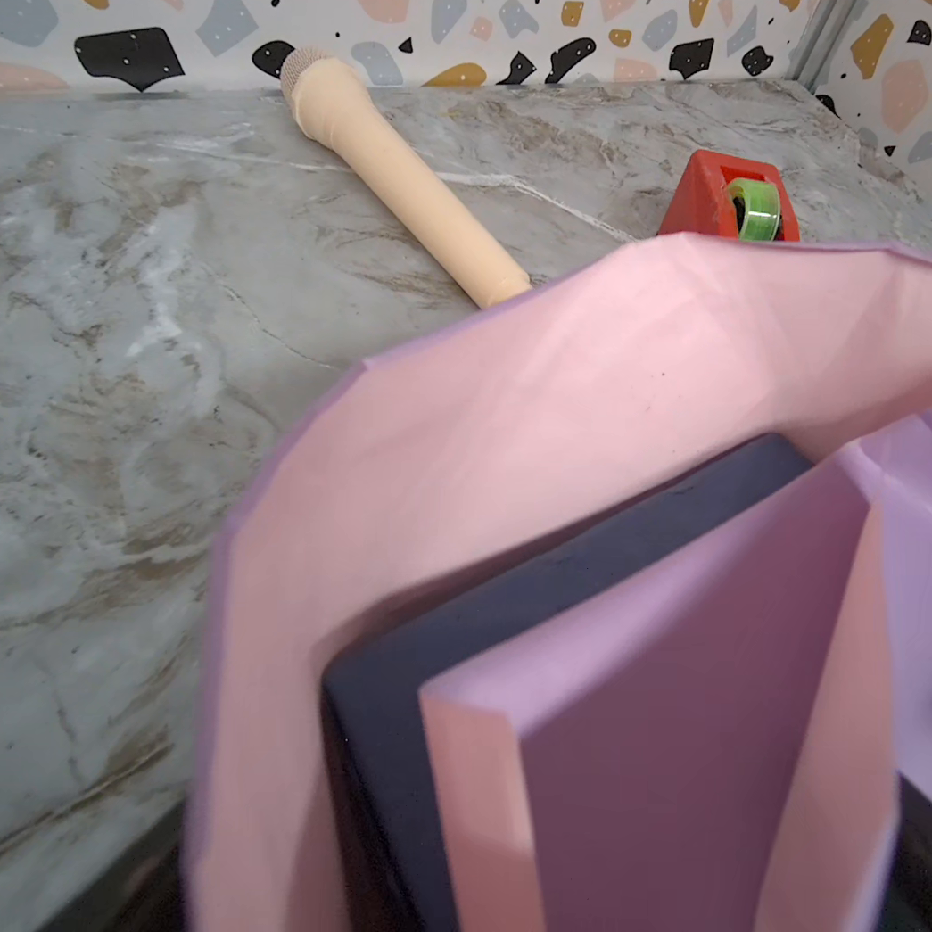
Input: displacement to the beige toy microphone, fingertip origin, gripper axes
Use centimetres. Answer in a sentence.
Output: Move 13 centimeters to the left, 9 centimeters up and 35 centimeters forward.
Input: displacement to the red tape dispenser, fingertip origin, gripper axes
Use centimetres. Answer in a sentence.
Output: Move 11 centimeters to the right, 4 centimeters up and 30 centimeters forward.
